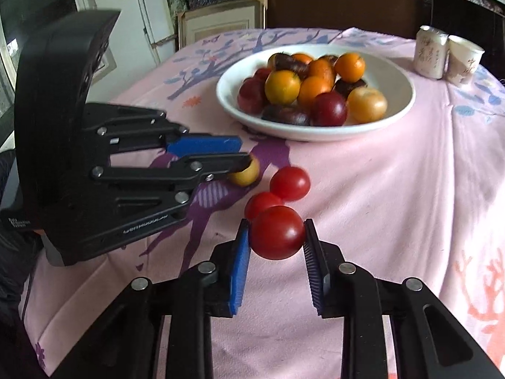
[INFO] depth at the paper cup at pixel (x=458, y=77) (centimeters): 28
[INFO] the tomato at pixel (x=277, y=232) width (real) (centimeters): 3
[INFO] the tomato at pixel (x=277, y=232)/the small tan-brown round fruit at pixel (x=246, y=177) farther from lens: small tan-brown round fruit
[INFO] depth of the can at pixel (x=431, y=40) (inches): 11
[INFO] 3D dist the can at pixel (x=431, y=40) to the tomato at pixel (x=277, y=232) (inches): 15
